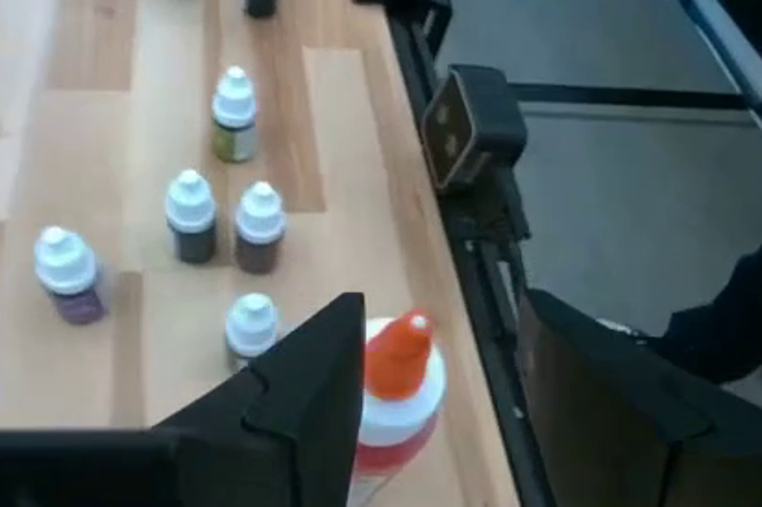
- Toward the orange-red cap located at x=394, y=350 in the image: is the bottle located at x=65, y=267 moved up or down?
- down
- The orange-red cap located at x=394, y=350 is where the bottle located at x=65, y=267 has to end up. Which way does it move, left or right?
- right
- The orange-red cap located at x=394, y=350 stays put; to reach it, must the bottle located at x=65, y=267 move farther from the camera or closer to it?
- closer
- Quick one: the bottle located at x=65, y=267 narrower than 0.04m? True or false?
- true
